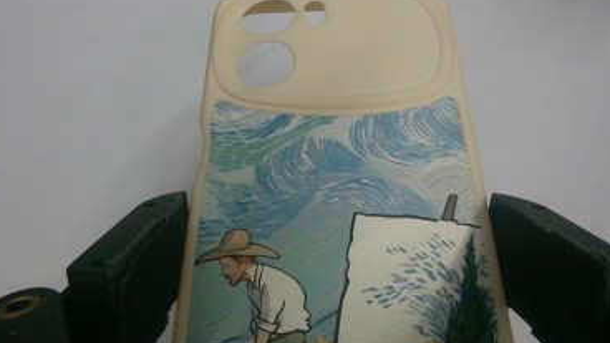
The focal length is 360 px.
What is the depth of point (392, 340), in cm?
7.4
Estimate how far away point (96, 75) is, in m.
0.213
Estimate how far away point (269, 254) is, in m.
0.081
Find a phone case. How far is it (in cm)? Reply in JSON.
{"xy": [342, 287], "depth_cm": 7.9}
